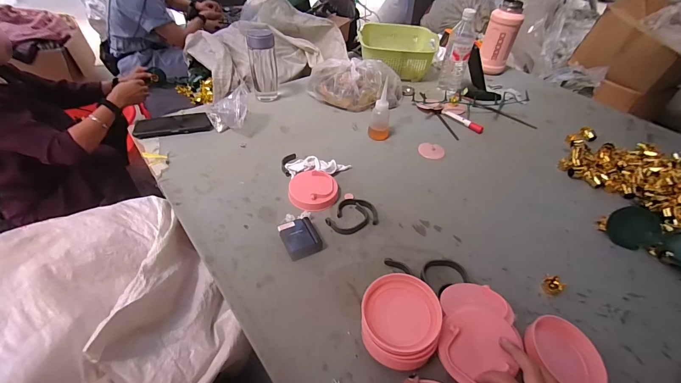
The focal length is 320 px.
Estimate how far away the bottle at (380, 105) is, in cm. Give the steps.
Edges: (387, 77), (387, 138)
True size ≈ 14.4 cm
Size in pixels = 138 − 77 = 61 px
Depth = focal length × true size ÷ size in pixels = 320 × 14.4 ÷ 61 = 75.5 cm
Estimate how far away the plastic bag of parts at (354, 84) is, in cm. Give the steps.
Edges: (307, 84), (401, 84)
True size ≈ 26.0 cm
Size in pixels = 401 − 307 = 94 px
Depth = focal length × true size ÷ size in pixels = 320 × 26.0 ÷ 94 = 88.5 cm
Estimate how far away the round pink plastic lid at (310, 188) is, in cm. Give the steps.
Edges: (288, 190), (338, 190)
True size ≈ 9.9 cm
Size in pixels = 338 − 288 = 50 px
Depth = focal length × true size ÷ size in pixels = 320 × 9.9 ÷ 50 = 63.4 cm
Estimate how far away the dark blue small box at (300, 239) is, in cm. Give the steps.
Edges: (293, 220), (308, 256)
True size ≈ 6.6 cm
Size in pixels = √((308 − 293)² + (256 − 220)²) = 39 px
Depth = focal length × true size ÷ size in pixels = 320 × 6.6 ÷ 39 = 54.2 cm
